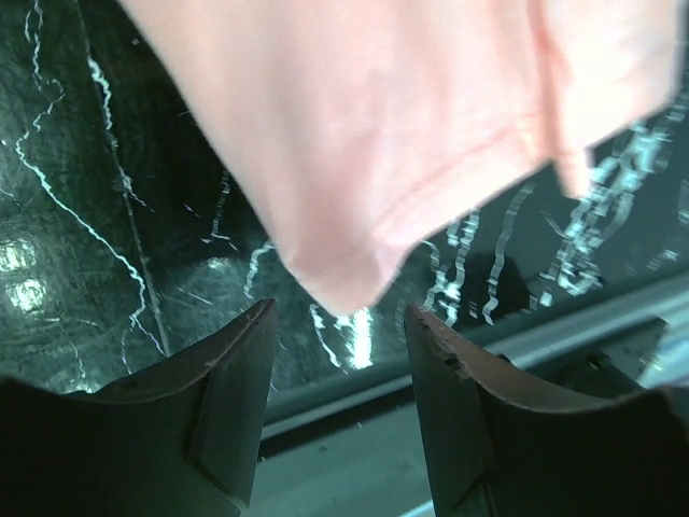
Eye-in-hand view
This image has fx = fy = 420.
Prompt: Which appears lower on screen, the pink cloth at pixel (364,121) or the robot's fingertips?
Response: the robot's fingertips

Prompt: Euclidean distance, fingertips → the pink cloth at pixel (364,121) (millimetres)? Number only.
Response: 73

